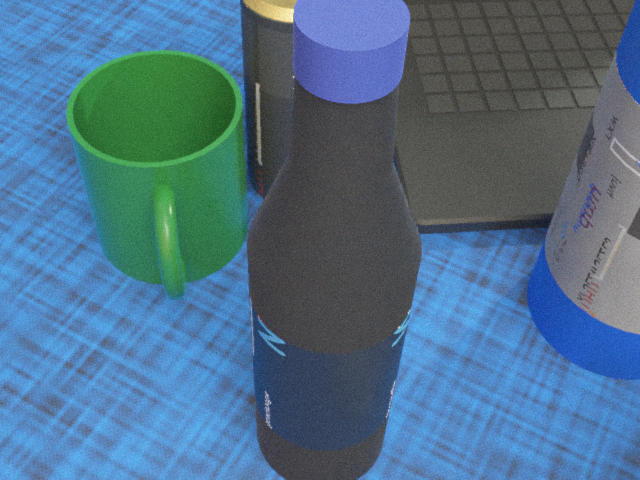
Can you tell if the mug at pixel (161, 127) is closer to the camera than the bottle at pixel (334, 249)?
No
Can you tell if pixel (214, 214) is closer to the camera than pixel (342, 301)?
No
Can you tell if pixel (216, 74) is closer to the camera than pixel (472, 73)?
Yes
Can you tell if pixel (529, 74) is closer to the camera than pixel (241, 216)?
No
Estimate how far from the lens pixel (119, 391) is.
40.3 centimetres
How distant is pixel (472, 73) from the mug at pixel (161, 127)?
20.8 centimetres
How distant is pixel (529, 74) from the bottle at pixel (334, 249)?
33.5 centimetres
